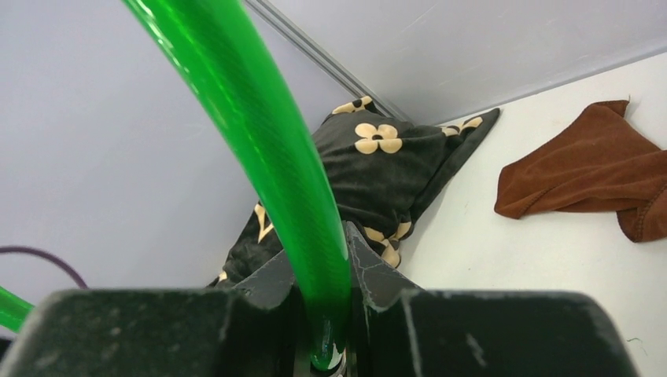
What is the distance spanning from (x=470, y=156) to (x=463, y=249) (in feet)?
0.701

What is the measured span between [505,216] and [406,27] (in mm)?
420

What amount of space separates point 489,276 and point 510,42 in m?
0.409

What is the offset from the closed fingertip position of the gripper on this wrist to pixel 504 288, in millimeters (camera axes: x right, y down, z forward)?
(229, 114, 295)

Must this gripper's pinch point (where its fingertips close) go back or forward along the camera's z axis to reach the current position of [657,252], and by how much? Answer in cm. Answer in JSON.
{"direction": "forward", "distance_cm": 18.5}

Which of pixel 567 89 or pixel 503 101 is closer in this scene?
pixel 567 89

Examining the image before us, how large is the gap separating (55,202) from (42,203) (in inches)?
0.75

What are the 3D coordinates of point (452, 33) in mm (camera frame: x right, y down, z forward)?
(228, -296, 638)

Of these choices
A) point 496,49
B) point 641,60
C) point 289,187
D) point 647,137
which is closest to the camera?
point 289,187

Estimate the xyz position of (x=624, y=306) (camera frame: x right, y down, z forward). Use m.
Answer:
(0.286, 0.115, 0.330)

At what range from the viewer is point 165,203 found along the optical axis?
0.732 metres

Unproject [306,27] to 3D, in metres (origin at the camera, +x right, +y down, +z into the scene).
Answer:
(-0.063, -0.398, 0.831)

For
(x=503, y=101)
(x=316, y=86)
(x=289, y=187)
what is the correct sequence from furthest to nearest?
(x=316, y=86) > (x=503, y=101) > (x=289, y=187)

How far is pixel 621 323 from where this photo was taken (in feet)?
1.065

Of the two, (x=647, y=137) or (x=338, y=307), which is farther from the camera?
(x=647, y=137)

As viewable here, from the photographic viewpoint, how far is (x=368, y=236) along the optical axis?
2.041 feet

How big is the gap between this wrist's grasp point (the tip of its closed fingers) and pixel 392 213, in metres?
0.502

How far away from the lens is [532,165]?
0.506m

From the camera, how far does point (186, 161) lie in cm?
75.3

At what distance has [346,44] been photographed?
31.89 inches

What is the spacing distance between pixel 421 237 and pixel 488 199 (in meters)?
0.144

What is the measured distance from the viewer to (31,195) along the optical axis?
63.4 cm

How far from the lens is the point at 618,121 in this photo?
1.427ft

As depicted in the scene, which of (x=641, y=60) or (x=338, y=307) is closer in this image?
(x=338, y=307)

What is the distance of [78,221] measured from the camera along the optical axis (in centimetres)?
66.4

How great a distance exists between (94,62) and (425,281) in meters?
0.769

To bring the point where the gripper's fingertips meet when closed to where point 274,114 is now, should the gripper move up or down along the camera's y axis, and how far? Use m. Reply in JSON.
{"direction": "up", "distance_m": 0.030}
